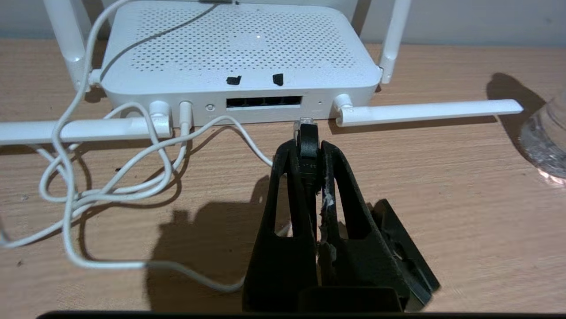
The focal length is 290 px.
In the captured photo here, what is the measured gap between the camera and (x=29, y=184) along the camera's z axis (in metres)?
0.17

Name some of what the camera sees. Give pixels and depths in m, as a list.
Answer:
- router (241, 49): 0.216 m

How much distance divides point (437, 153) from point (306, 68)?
125 mm

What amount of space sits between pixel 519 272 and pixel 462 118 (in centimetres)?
13.4

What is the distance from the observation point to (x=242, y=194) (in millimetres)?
186

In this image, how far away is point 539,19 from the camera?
0.40 meters

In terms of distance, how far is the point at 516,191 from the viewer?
0.22 m

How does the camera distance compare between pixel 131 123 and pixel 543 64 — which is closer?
pixel 131 123

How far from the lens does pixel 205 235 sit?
167 millimetres

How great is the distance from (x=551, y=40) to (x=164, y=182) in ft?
1.90

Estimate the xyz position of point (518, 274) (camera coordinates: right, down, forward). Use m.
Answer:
(0.153, 0.072, 0.183)

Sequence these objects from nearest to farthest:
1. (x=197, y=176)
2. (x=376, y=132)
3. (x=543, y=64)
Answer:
1. (x=197, y=176)
2. (x=376, y=132)
3. (x=543, y=64)

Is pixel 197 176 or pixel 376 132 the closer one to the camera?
pixel 197 176

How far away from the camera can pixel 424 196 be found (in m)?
0.20

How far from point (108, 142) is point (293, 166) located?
15.3 cm

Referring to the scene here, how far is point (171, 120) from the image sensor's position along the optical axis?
0.20 m

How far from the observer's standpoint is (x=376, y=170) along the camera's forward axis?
211 mm

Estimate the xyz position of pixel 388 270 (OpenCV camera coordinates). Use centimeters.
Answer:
(2.7, 2.7, 7.2)
